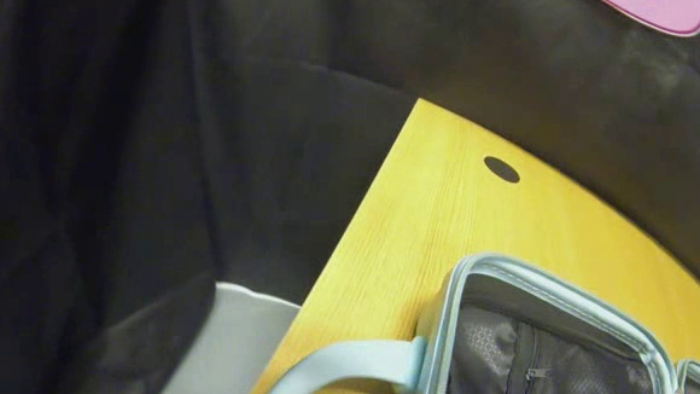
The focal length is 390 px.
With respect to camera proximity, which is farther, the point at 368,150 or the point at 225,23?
the point at 368,150

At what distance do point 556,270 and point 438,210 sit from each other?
14.7 cm

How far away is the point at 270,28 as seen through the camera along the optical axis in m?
0.525

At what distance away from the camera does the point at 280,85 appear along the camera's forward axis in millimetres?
591

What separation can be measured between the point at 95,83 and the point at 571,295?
0.514 meters

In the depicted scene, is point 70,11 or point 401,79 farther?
point 401,79

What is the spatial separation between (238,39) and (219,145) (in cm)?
22.9

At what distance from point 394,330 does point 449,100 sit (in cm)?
44.8

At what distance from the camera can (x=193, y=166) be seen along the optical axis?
62.7 centimetres

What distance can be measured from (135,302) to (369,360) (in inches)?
24.02

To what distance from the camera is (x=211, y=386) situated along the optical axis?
739 mm

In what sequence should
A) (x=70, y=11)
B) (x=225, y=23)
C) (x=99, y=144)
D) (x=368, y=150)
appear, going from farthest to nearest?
(x=368, y=150) > (x=225, y=23) > (x=99, y=144) > (x=70, y=11)

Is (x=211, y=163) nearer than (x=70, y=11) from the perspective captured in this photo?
No

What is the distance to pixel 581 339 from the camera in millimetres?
230

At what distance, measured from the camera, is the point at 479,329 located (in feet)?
0.719

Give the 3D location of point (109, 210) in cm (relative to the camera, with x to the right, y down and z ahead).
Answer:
(-33.9, 0.8, 47.6)

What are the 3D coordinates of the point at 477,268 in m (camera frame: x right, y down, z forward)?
(0.077, 0.044, 0.219)

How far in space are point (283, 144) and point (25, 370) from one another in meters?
0.590

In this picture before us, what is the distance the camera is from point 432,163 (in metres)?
0.433

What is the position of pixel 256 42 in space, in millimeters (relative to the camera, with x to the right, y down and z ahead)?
(-126, -275, 543)

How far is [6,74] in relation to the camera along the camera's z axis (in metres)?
0.242

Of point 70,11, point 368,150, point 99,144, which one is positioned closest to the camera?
point 70,11

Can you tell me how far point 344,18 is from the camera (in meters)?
0.511
